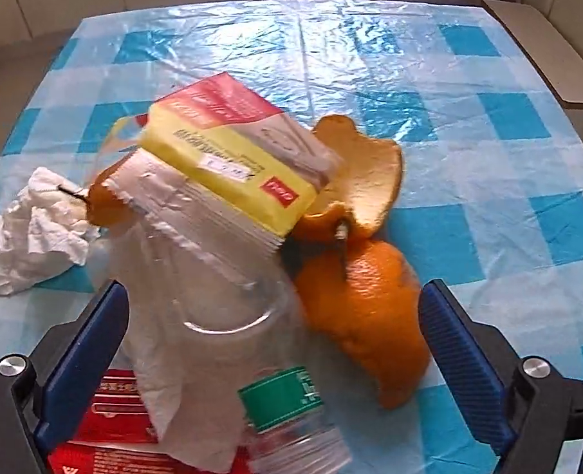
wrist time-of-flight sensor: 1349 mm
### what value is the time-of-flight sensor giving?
it's reading 1349 mm.

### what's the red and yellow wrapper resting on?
it's resting on top of the pile of rubbish, above the clear plastic bottle.

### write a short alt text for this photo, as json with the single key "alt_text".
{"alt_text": "a pile of rubbish with a clear plastic bottle, orange peel, wrappers and tissue on a blue and white checked surface, with gripper fingers at the sides"}

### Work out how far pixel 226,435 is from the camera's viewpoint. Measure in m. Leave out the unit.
0.172

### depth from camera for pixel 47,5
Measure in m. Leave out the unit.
0.908

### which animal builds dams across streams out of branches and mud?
beavers build dams out of branches and mud.

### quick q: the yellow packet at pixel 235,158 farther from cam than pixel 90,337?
Yes.

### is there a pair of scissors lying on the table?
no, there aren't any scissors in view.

